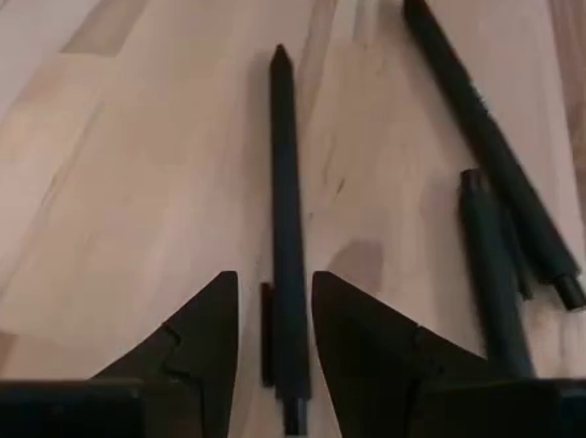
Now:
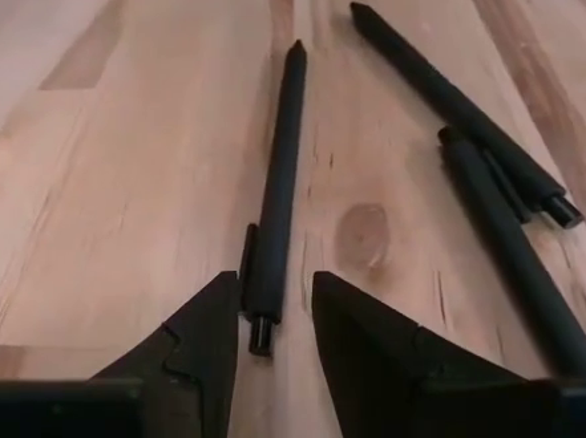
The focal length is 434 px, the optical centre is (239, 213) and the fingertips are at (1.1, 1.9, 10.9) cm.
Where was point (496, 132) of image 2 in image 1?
[524, 187]
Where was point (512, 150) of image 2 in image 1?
[535, 213]
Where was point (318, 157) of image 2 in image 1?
[327, 179]
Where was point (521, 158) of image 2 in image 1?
[542, 224]
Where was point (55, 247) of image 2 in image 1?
[56, 233]
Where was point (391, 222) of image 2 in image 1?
[386, 266]
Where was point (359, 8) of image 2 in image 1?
out of view
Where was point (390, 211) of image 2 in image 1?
[388, 254]
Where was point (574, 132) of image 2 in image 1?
out of view
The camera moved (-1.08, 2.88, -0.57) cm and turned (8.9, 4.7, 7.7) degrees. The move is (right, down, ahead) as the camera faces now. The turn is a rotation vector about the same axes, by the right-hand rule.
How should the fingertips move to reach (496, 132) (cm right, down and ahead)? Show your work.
Same point in image 1: (524, 187)
Lens distortion: small
Without the rotation = (524, 187) rotated by (-8.9, -4.7, -7.7) degrees = (473, 220)
Parallax in y = 220 - 132 = 88 px
Pixels from centre = 220 - 213 = 7 px
Depth = (focal length × move down - pixels from centre × move ahead) / parallax = (434 × 2.88 - 7 × (-0.57)) / 88 = (1249.92 - (-3.99)) / 88 = 1253.91 / 88 = 14.2 cm
Right of the camera = (x - centre x) × depth / focal length = (496 - 239) × 14.2 / 434 = 8.4 cm
Down from the camera = (y - centre y) × depth / focal length = (132 - 213) × 14.2 / 434 = -2.7 cm
Offset = (right, down, depth) - fingertips = (8.4, -2.7, 14.2) - (1.1, 1.9, 10.9) = (7.3, -4.6, 3.3) cm
Is that point where the fingertips would close? no
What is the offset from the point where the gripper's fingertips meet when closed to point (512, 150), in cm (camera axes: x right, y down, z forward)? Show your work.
Same point in image 1: (535, 213)
Lens distortion: small
Without the rotation = (535, 213) rotated by (-8.9, -4.7, -7.7) degrees = (489, 243)
Parallax in y = 243 - 150 = 93 px
Pixels from centre = 243 - 213 = 30 px
Depth = (focal length × move down - pixels from centre × move ahead) / parallax = (434 × 2.88 - 30 × (-0.57)) / 93 = (1249.92 - (-17.1)) / 93 = 1267.02 / 93 = 13.6 cm
Right of the camera = (x - centre x) × depth / focal length = (512 - 239) × 13.6 / 434 = 8.6 cm
Down from the camera = (y - centre y) × depth / focal length = (150 - 213) × 13.6 / 434 = -2.0 cm
Offset = (right, down, depth) - fingertips = (8.6, -2.0, 13.6) - (1.1, 1.9, 10.9) = (7.5, -3.9, 2.7) cm
Is that point where the fingertips would close? no
